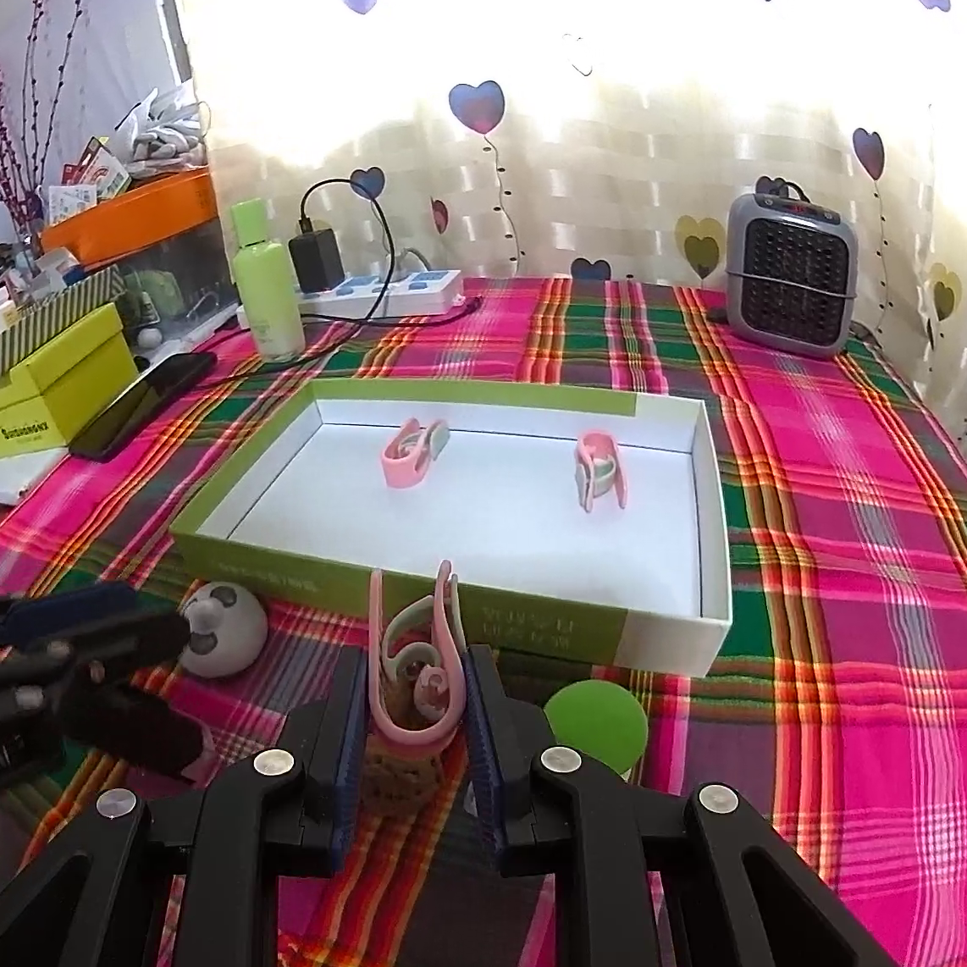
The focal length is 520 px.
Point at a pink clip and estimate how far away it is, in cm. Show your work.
Pixel: (415, 446)
Edge pixels: (389, 485), (430, 425)
Size in pixels = √((430 - 389)² + (485 - 425)²) = 73 px
Actual size ≈ 4.1 cm
Depth = focal length · actual size / size in pixels = 520 · 4.1 / 73 = 29.2 cm
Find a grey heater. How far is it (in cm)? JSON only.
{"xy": [792, 251], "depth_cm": 28.1}
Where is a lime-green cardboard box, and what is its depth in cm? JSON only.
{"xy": [53, 392], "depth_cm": 40.9}
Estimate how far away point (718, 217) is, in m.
0.419
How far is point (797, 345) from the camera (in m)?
0.327
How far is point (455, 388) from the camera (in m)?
0.289
